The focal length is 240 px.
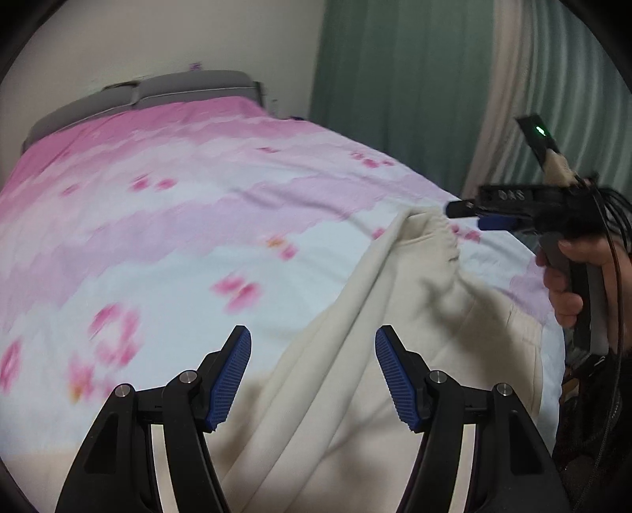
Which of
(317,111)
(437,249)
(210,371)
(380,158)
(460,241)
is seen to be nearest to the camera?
(210,371)

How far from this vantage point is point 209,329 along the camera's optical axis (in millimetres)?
201

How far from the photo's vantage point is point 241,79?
136.0 cm

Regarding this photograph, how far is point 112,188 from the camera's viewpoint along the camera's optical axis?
1.123 feet

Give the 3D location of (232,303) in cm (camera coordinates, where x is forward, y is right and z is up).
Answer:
(22.4, -7.7, -3.3)

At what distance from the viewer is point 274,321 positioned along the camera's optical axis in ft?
0.745

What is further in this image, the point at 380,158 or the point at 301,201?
the point at 380,158

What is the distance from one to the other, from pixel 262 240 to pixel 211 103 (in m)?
1.203

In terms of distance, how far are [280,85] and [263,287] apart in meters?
2.227

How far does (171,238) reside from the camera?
0.937ft

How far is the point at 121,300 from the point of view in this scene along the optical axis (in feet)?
0.635

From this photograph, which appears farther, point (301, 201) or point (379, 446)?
point (301, 201)

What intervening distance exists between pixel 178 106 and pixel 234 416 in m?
1.425

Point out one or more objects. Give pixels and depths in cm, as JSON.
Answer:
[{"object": "grey headboard", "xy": [190, 89], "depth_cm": 114.5}]

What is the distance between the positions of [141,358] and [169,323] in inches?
1.75

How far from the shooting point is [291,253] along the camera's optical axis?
1.041 feet

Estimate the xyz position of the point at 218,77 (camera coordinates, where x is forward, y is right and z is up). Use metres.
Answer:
(1.252, -0.683, 1.383)

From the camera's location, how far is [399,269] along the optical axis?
287mm
